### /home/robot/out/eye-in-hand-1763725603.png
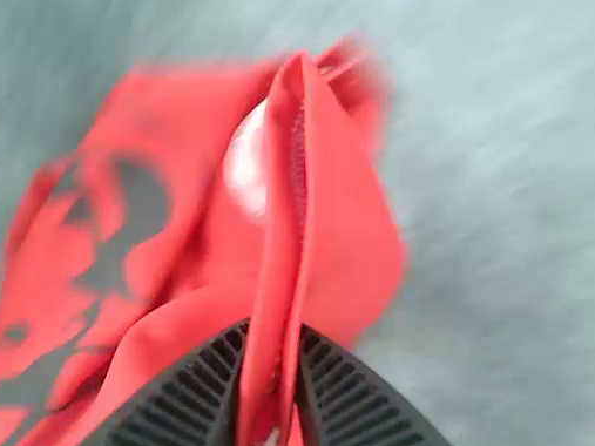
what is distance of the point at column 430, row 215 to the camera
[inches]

10.9in.

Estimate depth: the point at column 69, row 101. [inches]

10.1in.

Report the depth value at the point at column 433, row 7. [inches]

11.1in.

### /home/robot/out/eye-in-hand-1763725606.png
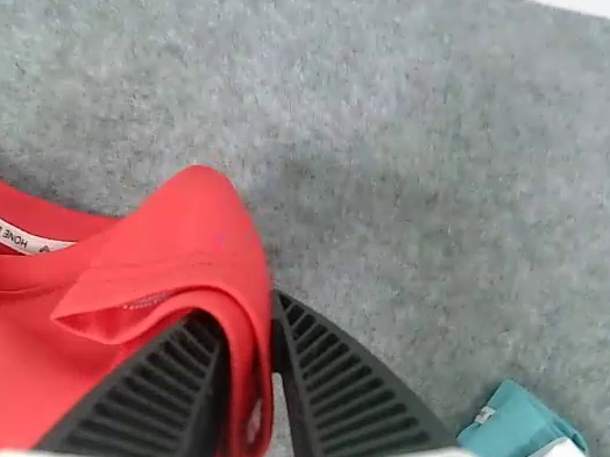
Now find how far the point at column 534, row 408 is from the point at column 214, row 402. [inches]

7.8in.

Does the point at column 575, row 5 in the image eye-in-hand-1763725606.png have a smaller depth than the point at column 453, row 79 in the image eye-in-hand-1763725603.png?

No.

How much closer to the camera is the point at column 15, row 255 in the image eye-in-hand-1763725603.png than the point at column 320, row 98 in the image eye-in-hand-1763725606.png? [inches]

2.0in.

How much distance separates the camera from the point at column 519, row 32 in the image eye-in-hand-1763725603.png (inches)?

11.2in.

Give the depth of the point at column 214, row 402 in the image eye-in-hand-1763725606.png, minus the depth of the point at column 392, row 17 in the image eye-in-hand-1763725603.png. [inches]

-6.9in.

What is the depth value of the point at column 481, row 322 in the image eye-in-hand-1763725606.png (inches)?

11.3in.

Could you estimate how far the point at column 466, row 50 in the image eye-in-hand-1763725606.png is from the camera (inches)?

12.3in.

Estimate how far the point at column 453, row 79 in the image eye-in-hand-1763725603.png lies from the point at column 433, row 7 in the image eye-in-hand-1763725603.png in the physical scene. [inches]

1.5in.

